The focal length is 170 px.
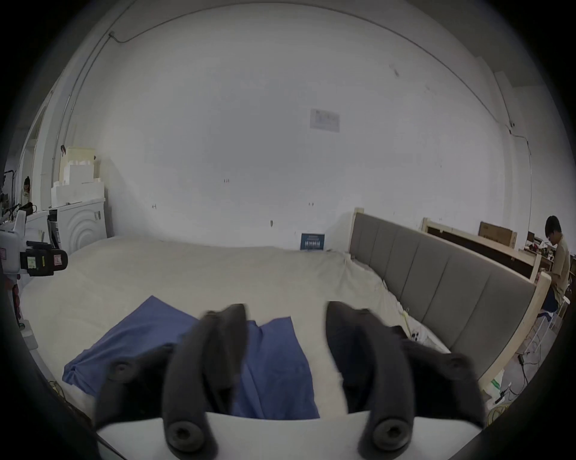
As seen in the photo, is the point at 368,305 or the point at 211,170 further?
the point at 211,170

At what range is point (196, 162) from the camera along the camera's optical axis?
1.065 metres

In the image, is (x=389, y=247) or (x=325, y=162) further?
(x=325, y=162)

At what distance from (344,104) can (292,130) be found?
483 mm

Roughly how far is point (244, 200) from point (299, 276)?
26.25 inches

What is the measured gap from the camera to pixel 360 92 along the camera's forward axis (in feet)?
3.317

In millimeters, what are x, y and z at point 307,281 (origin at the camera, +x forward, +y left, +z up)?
(768, -87, -236)

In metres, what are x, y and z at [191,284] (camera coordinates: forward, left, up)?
(0.630, 0.412, -0.233)

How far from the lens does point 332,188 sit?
1195 mm

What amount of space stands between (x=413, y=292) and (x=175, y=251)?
4.200 ft

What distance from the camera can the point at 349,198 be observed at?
121.9 centimetres

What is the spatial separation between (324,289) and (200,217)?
994 mm

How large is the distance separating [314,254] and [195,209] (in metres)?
0.923

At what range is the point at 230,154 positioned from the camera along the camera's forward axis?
107.8 centimetres

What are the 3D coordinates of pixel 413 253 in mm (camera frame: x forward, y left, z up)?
(552, -496, -91)

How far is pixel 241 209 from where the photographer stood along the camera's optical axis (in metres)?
1.175

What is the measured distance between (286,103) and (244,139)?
1.357ft

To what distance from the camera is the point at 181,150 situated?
3.374 ft

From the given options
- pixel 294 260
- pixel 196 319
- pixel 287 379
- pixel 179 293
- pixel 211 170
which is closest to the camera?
pixel 287 379

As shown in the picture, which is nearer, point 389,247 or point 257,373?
point 257,373

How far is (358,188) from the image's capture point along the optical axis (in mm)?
1207

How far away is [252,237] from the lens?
122.5 centimetres

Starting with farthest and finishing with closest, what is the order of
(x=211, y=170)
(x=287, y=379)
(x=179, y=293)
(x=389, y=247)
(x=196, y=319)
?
(x=211, y=170) > (x=389, y=247) > (x=179, y=293) > (x=196, y=319) > (x=287, y=379)
